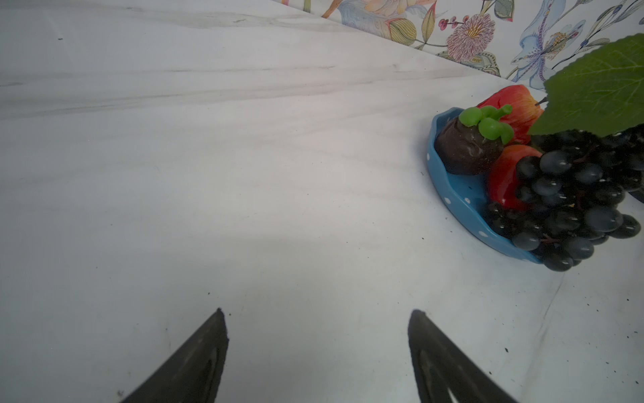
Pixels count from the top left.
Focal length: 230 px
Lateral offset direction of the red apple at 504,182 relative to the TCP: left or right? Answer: right
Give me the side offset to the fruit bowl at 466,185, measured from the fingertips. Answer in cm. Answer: right by 16
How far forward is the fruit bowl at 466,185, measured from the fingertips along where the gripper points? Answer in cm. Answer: 16
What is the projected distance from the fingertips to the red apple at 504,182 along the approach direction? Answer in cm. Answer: 14
